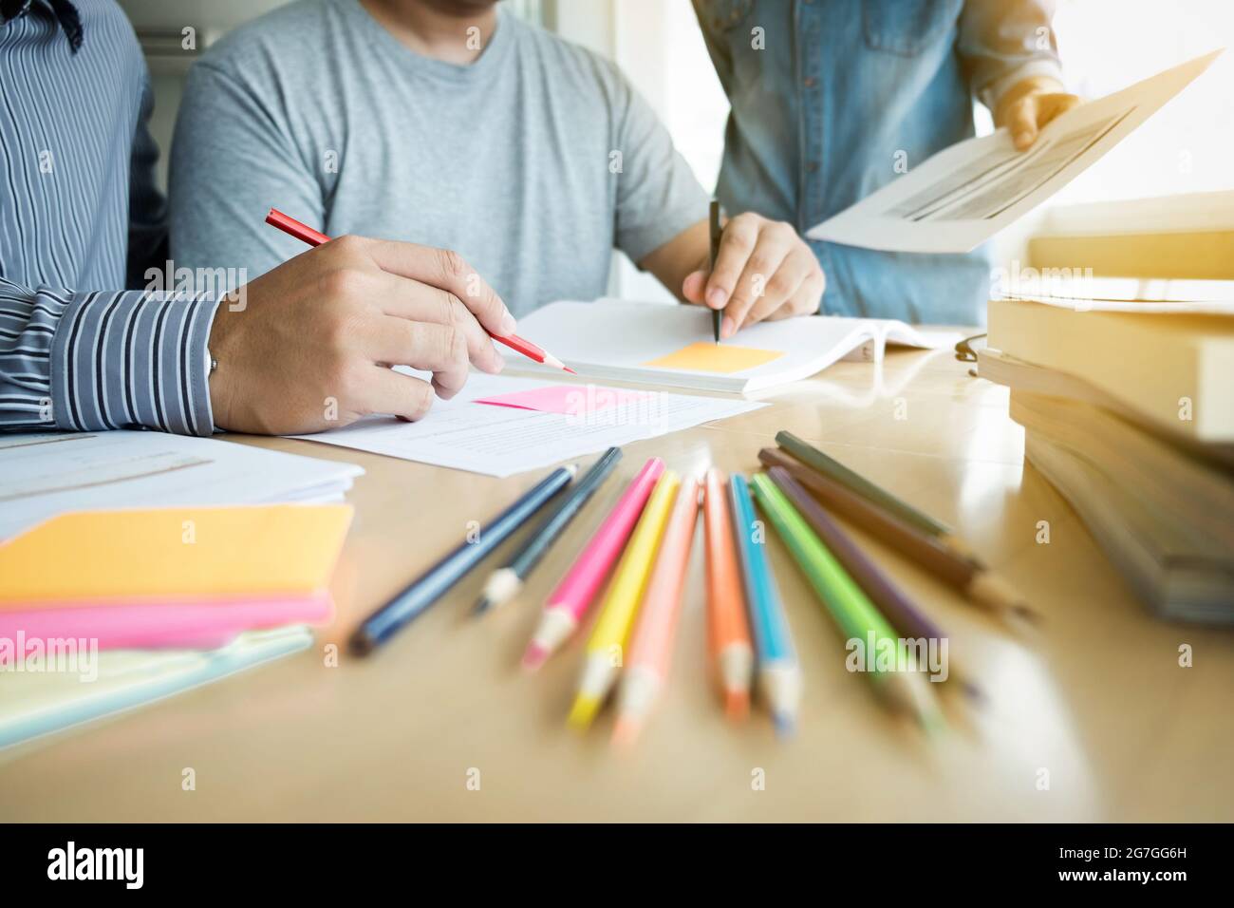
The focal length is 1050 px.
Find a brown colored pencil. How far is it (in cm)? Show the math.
Location: (907, 541)
Endpoints: (761, 450), (1037, 617)
Size in the image = sqrt((1037 - 761)**2 + (617 - 450)**2) = 323 px
Actual size ~ 13.8 cm
Distance = focal length * actual size / size in the image = 1050 * 13.8 / 323 = 44.9 cm
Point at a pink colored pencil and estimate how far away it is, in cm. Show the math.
Location: (658, 619)
Endpoints: (626, 743), (692, 479)
Size in the image = sqrt((692 - 626)**2 + (743 - 479)**2) = 272 px
Actual size ~ 9.8 cm
Distance = focal length * actual size / size in the image = 1050 * 9.8 / 272 = 37.8 cm
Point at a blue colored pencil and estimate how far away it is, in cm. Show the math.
Location: (765, 613)
Endpoints: (736, 475), (790, 729)
Size in the image = sqrt((790 - 736)**2 + (729 - 475)**2) = 260 px
Actual size ~ 9.2 cm
Distance = focal length * actual size / size in the image = 1050 * 9.2 / 260 = 37.2 cm
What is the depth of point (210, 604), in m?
0.40
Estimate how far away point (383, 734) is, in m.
0.36
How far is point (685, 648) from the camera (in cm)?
40.3
